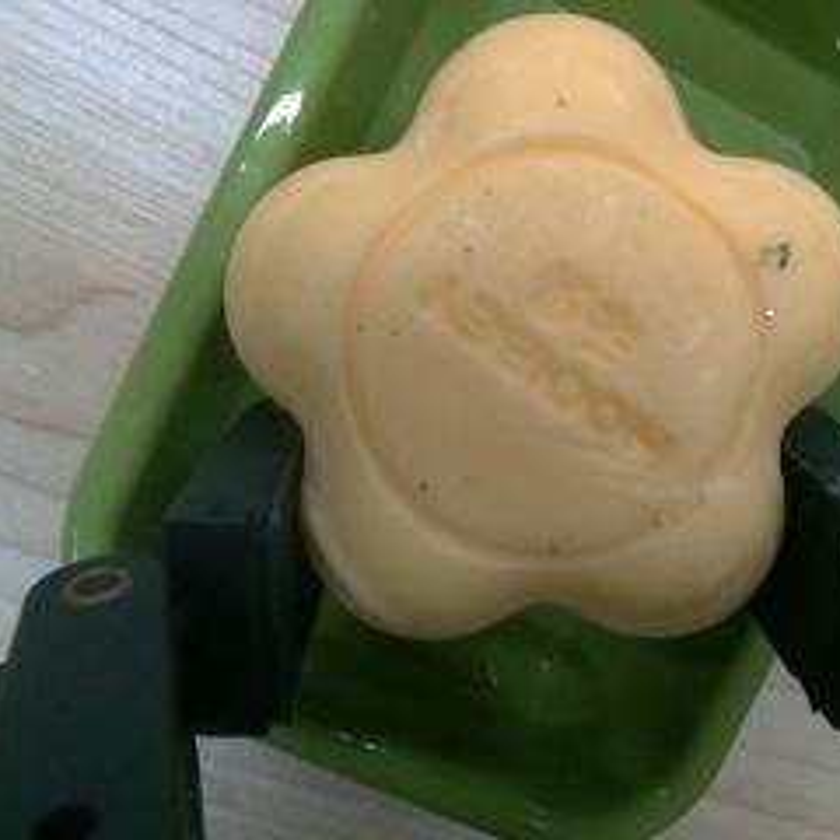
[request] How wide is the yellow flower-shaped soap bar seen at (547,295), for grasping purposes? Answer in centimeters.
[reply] About 6.1 centimeters.
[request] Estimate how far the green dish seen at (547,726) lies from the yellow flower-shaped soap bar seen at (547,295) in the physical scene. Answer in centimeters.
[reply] ~8.3 centimeters
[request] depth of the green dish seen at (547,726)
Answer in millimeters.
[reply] It's roughly 125 millimeters from the lens.
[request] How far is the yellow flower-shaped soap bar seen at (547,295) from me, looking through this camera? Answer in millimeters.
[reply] Roughly 69 millimeters.
